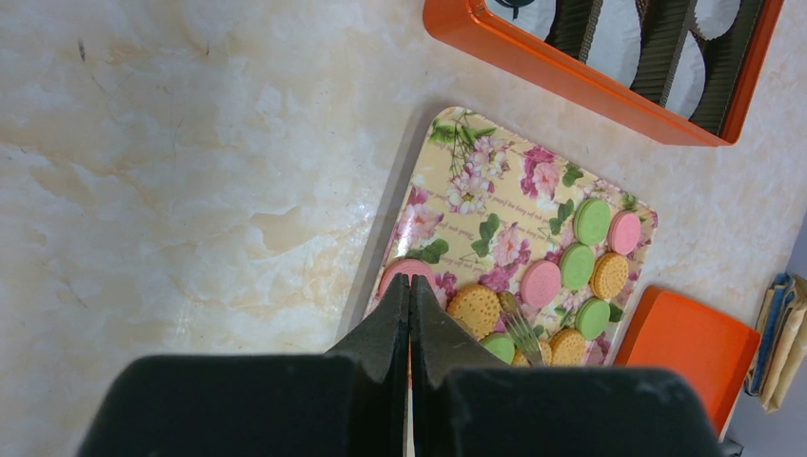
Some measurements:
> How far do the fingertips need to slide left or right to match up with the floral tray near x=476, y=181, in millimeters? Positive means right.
+51
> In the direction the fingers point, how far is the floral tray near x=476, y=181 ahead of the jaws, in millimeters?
155
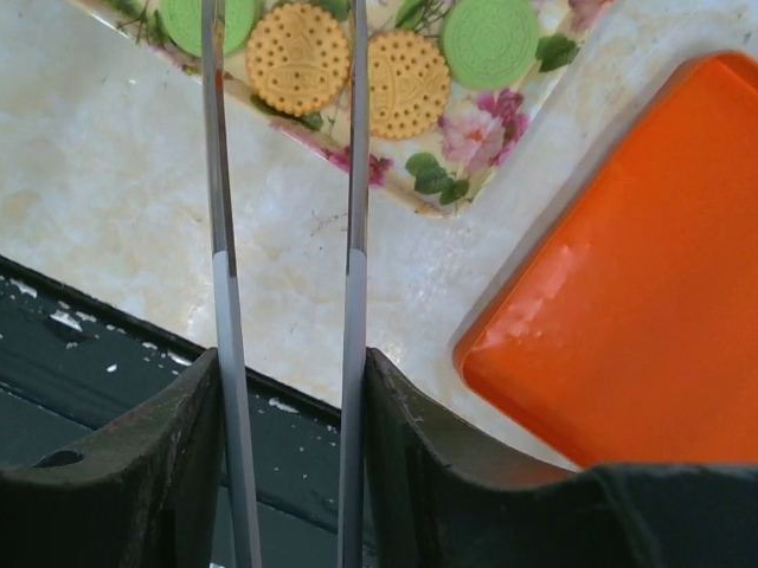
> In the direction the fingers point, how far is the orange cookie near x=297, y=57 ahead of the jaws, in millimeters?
151
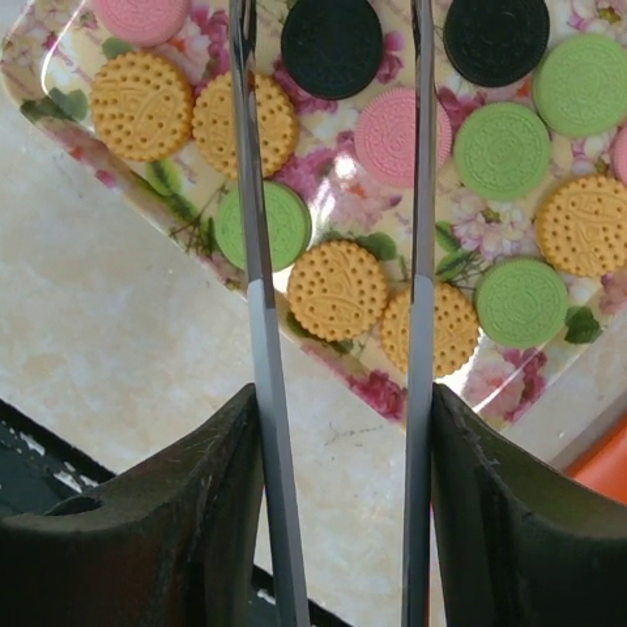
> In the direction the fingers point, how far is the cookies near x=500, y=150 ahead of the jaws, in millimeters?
144
